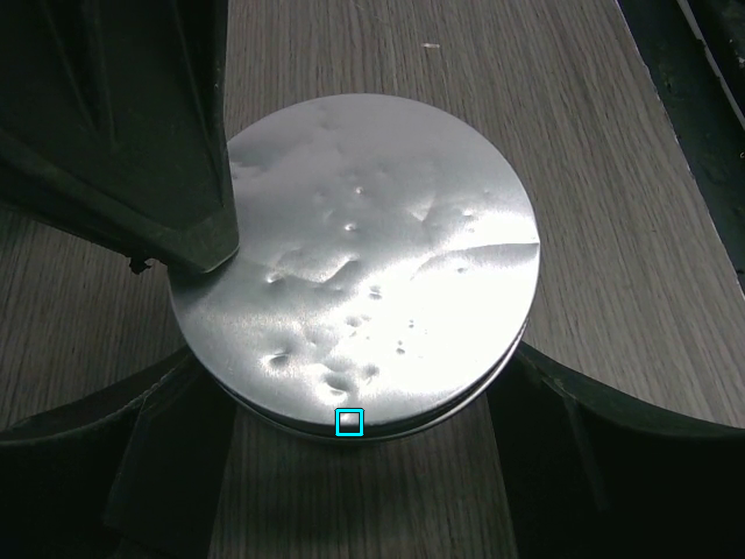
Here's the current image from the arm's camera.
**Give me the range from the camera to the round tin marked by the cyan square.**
0.085 meters.

